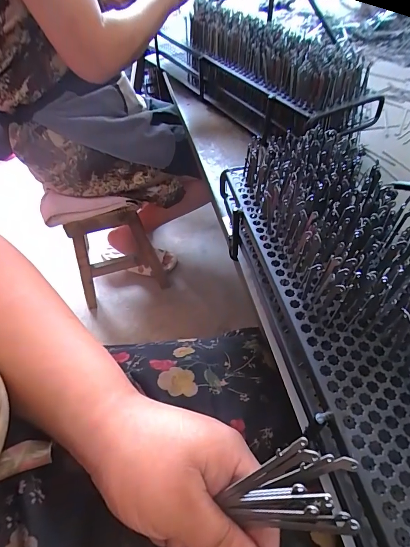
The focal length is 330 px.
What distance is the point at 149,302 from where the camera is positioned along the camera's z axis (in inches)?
41.40

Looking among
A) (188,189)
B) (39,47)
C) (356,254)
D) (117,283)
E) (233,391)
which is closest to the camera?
(356,254)

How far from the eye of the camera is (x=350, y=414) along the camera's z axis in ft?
0.694

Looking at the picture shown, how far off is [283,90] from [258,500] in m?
0.551

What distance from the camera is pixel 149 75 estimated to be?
4.347 ft

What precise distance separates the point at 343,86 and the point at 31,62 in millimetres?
541

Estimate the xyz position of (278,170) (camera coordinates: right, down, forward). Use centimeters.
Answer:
(7.4, -10.3, 33.5)

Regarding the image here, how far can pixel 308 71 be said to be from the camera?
486mm

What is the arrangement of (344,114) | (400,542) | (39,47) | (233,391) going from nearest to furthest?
(400,542) < (233,391) < (344,114) < (39,47)

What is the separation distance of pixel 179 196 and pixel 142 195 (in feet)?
0.318

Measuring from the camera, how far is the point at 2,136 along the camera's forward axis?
70.6 centimetres

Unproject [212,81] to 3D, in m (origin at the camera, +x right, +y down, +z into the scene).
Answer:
(0.015, -0.385, 0.676)

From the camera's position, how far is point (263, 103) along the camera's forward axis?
1.811 feet

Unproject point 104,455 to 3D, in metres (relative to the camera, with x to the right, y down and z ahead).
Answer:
(-0.056, 0.101, 0.181)

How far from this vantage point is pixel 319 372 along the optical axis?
0.232 m

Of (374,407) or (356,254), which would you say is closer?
(374,407)

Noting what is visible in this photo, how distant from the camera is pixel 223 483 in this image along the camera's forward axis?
0.570ft

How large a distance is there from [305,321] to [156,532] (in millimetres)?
169

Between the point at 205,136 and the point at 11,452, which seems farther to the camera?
the point at 205,136

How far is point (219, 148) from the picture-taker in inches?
22.77

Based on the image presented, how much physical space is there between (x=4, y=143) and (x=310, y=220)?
0.710 metres

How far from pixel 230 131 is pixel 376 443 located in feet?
1.800

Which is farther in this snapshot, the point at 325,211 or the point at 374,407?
the point at 325,211
